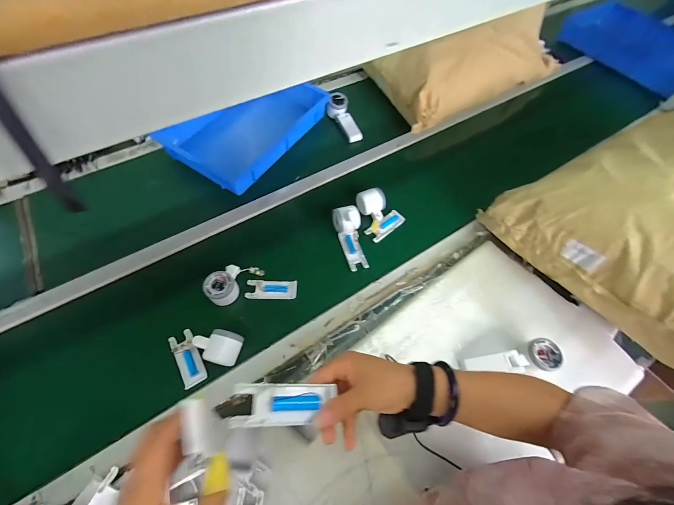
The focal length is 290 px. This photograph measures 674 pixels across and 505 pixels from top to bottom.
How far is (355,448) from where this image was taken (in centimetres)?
50.4

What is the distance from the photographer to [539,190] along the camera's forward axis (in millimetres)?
565

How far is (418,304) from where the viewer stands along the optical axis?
0.616 meters

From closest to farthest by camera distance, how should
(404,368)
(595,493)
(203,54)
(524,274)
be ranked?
(203,54) < (595,493) < (404,368) < (524,274)

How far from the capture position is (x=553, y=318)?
1.997 feet

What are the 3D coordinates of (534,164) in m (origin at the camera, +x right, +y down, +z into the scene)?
(0.622, -0.277, 0.899)

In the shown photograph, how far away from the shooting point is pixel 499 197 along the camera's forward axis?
630 mm

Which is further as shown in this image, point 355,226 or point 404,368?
point 355,226

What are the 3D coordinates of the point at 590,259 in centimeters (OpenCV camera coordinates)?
(46.8, 1.4, 52.6)

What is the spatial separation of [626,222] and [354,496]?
64.0 cm

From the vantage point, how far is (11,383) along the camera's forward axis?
510 millimetres

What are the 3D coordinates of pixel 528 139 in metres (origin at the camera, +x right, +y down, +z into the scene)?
(0.658, -0.389, 0.980)

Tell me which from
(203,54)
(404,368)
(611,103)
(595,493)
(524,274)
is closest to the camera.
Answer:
(203,54)

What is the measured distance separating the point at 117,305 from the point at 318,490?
1.774 feet

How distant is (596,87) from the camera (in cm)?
106.3

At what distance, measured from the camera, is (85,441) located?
0.523 metres

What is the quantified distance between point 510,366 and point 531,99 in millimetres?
1091

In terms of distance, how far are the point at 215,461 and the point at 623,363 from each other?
0.734m

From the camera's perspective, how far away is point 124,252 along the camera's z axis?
0.654m

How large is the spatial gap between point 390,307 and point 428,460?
26.7 centimetres

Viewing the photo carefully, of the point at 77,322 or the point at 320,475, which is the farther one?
the point at 77,322

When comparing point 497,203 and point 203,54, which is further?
point 497,203

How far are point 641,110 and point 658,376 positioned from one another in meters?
0.834
